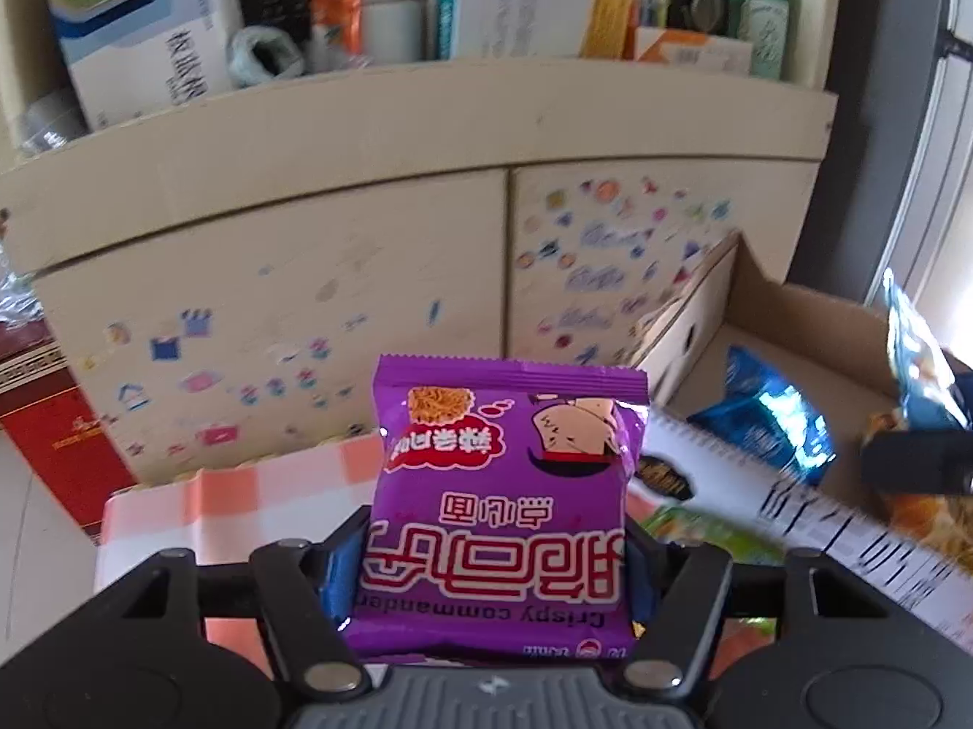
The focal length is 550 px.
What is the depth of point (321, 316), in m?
0.285
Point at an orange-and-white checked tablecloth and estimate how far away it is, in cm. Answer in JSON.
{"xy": [237, 490], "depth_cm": 29.7}
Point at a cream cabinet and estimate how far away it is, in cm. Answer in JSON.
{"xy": [266, 264], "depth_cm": 25.3}
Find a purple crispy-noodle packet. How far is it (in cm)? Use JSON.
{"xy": [500, 512], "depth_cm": 12.6}
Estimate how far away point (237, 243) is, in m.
0.240
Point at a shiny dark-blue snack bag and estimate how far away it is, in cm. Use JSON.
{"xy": [770, 432], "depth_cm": 24.2}
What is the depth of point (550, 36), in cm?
23.5
